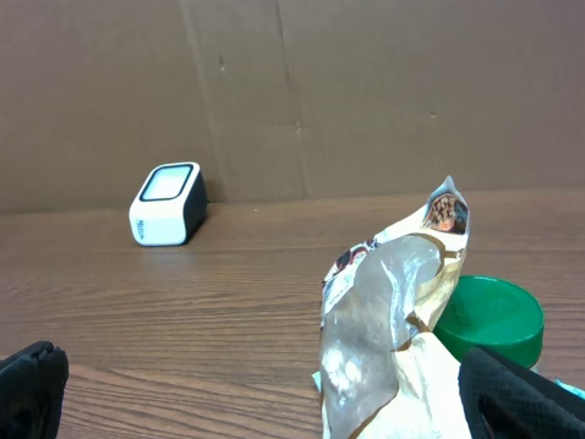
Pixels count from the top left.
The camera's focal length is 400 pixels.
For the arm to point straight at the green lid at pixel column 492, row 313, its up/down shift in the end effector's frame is 79 millimetres down.
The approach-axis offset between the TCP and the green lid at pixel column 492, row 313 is 121 millimetres.
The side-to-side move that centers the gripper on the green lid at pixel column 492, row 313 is 132 millimetres to the right.
